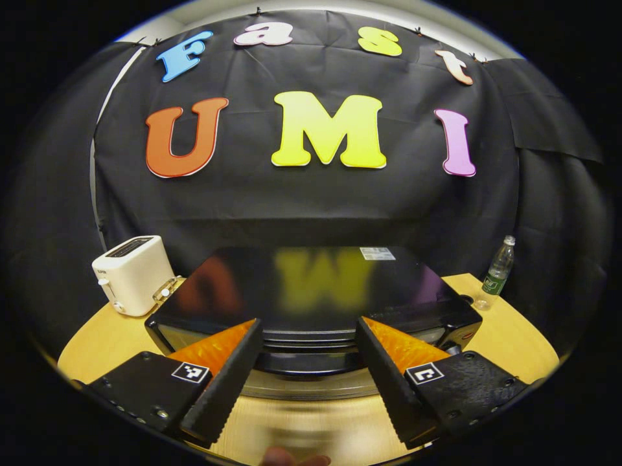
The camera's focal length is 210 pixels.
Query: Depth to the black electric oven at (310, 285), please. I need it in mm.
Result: 209 mm
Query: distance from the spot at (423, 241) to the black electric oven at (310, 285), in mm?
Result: 556 mm
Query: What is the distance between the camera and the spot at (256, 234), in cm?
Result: 58.3 cm
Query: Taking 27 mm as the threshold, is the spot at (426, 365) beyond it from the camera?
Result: Yes
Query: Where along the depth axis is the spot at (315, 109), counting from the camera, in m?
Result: 0.519 m
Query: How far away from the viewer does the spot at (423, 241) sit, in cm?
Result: 61.8 cm
